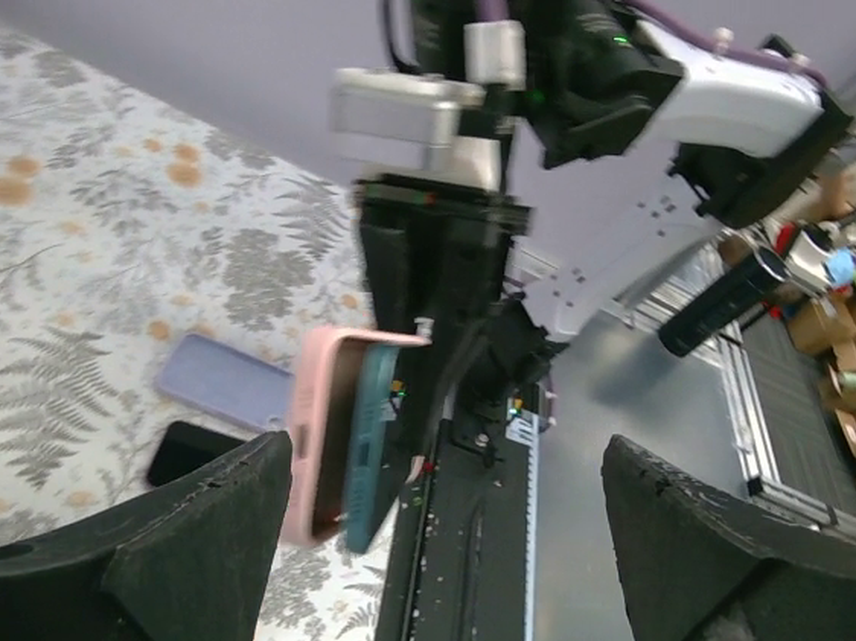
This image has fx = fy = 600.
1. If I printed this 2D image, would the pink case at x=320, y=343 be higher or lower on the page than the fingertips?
The pink case at x=320, y=343 is higher in the 2D image.
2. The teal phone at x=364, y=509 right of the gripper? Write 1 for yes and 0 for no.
0
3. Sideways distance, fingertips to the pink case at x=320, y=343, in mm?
The off-center distance of the pink case from the gripper centerline is 39 millimetres to the left.
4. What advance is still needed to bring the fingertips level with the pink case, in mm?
The approach depth from the fingertips to the pink case is about 46 millimetres.
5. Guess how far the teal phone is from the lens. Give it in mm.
In this image, the depth of the teal phone is roughly 185 millimetres.
